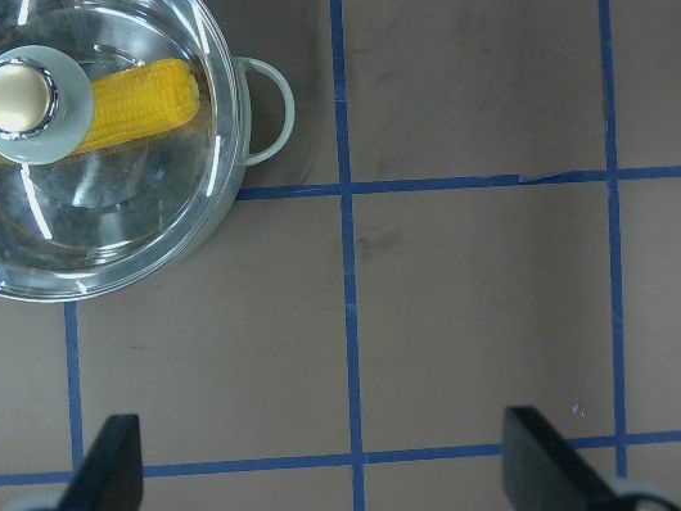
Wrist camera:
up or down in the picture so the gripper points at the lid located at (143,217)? Up.
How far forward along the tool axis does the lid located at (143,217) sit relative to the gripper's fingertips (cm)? 29.7 centimeters.
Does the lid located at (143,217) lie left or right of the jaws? Left.
